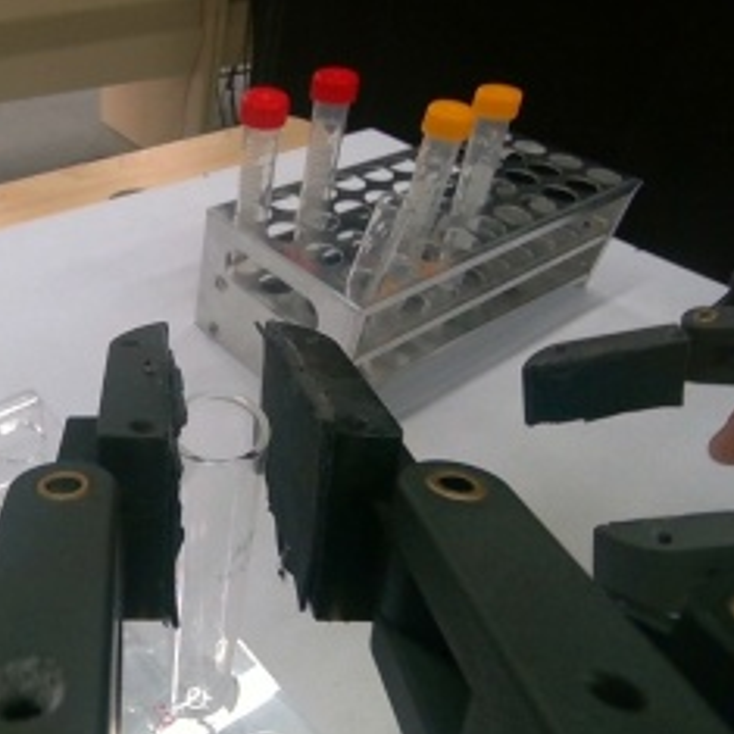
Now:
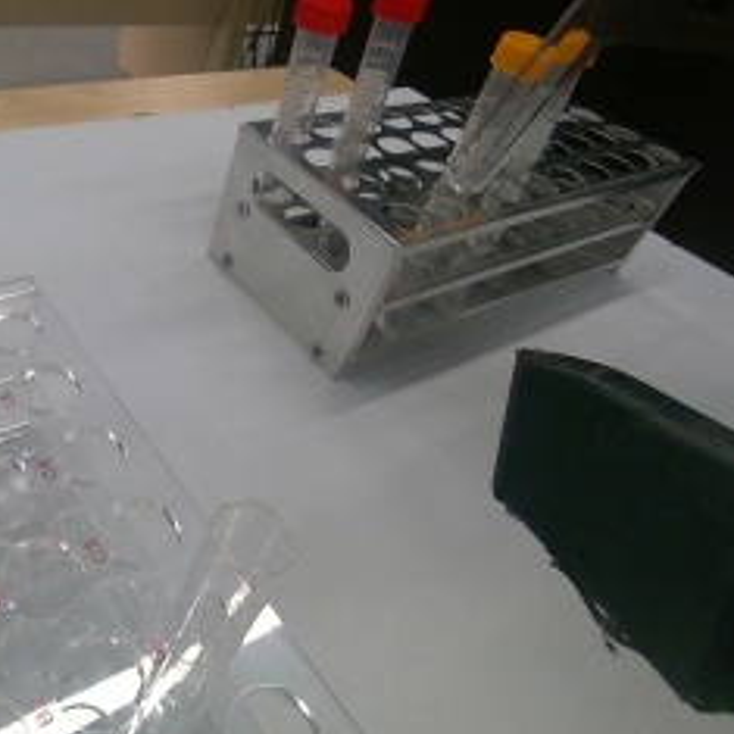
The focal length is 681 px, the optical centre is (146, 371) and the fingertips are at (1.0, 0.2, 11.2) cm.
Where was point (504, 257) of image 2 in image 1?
[469, 294]
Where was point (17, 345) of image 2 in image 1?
[26, 453]
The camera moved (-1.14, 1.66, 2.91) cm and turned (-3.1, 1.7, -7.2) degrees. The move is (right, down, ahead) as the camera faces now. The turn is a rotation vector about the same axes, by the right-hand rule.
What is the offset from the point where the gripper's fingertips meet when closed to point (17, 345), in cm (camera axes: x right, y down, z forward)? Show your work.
In image 1: (26, 453)
Lens distortion: small
With the camera's turn undone = (26, 453) rotated by (3.1, -1.7, 7.2) degrees = (-1, 399)
Disparity in y = 399 - 345 = 54 px
Pixels from centre = 399 - 371 = 28 px
Depth = (focal length * move down - pixels from centre * move ahead) / disparity = (681 * 1.66 - 28 * 2.91) / 54 = (1130.46 - 81.48) / 54 = 1048.98 / 54 = 19.4 cm
Right of the camera = (x - centre x) * depth / focal length = (17 - 146) * 19.4 / 681 = -3.7 cm
Down from the camera = (y - centre y) * depth / focal length = (345 - 371) * 19.4 / 681 = -0.7 cm
Offset = (right, down, depth) - fingertips = (-3.7, -0.7, 19.4) - (1.0, 0.2, 11.2) = (-4.7, -0.9, 8.2) cm
Between the fingers? no
